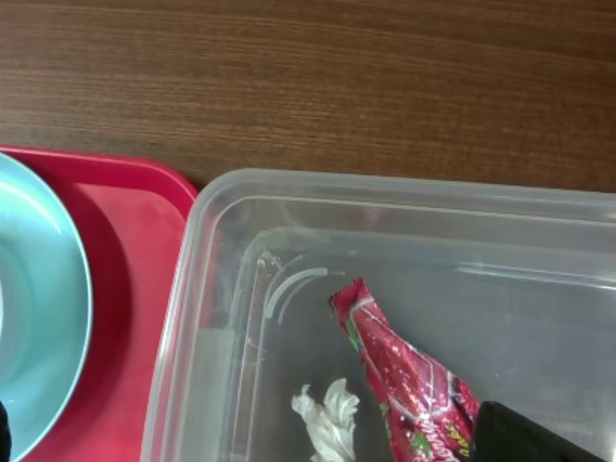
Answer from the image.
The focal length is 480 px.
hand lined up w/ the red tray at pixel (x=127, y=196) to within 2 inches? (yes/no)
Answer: no
